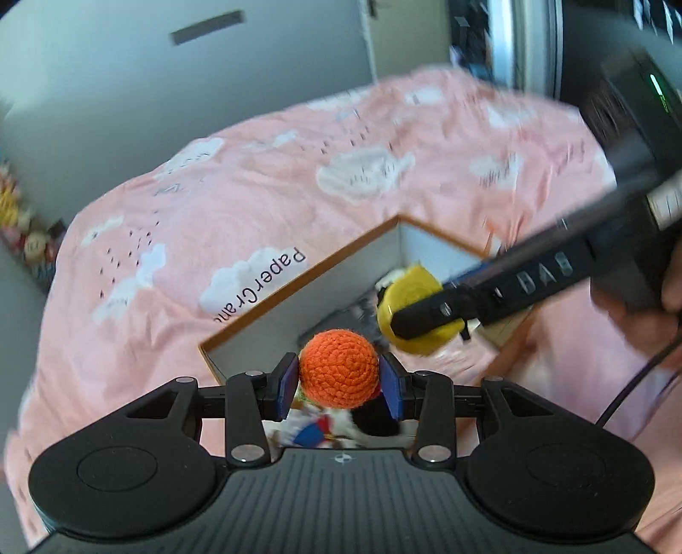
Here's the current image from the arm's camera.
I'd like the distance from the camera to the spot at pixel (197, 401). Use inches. 3.5 inches
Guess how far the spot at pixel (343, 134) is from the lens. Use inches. 27.5 inches
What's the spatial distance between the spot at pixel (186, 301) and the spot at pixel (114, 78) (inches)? 65.9 inches
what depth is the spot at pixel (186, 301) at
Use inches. 17.5 inches
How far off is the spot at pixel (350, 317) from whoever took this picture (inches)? 15.9 inches
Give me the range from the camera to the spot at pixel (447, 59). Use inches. 78.4 inches
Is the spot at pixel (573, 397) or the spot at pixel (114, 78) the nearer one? the spot at pixel (573, 397)
